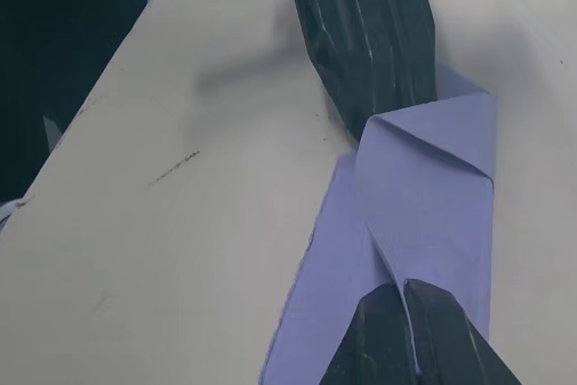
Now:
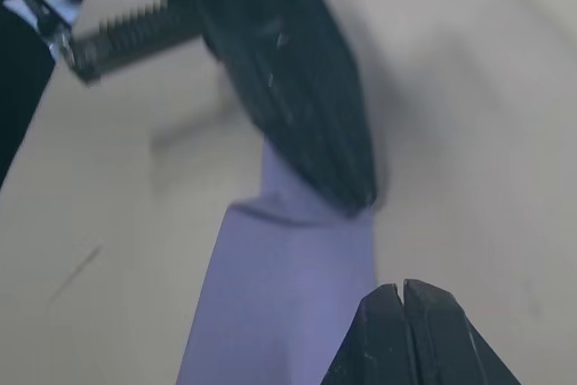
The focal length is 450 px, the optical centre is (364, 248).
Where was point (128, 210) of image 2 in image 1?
[213, 110]
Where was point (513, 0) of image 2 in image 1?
out of view
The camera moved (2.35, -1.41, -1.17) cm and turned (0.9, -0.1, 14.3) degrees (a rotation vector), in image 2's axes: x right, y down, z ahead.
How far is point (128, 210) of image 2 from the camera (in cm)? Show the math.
Match in image 1: (213, 110)
Lens distortion: small
With the camera's turn undone = (213, 110) rotated by (-0.9, 0.1, -14.3) degrees = (186, 159)
Disparity in x = 186 - 128 = 58 px
Pixels from centre = 186 - 364 = -178 px
Depth = (focal length * move right - pixels from centre * move ahead) / disparity = (450 * 2.35 - (-178) * (-1.17)) / 58 = (1057.5 - 208.26) / 58 = 849.24 / 58 = 14.6 cm
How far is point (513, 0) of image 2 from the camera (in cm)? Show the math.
Match in image 1: out of view, so can't triangulate
Depth by eye: about 17.1 cm
